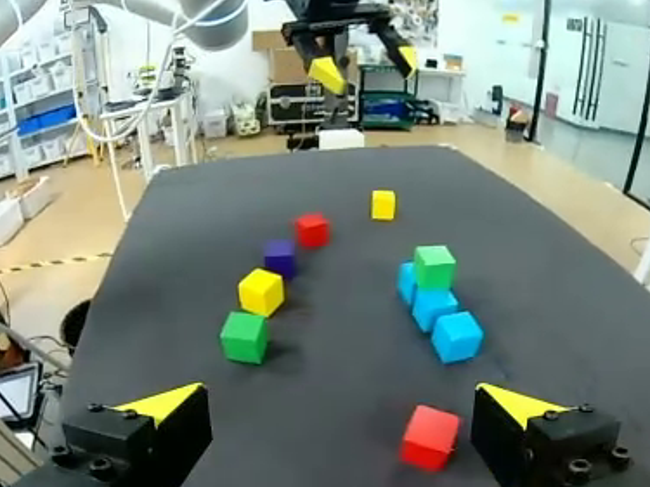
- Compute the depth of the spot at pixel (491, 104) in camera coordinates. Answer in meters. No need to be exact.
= 4.5
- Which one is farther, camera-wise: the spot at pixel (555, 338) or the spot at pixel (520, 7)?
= spot at pixel (520, 7)
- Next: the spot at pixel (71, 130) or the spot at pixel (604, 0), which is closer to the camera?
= spot at pixel (604, 0)
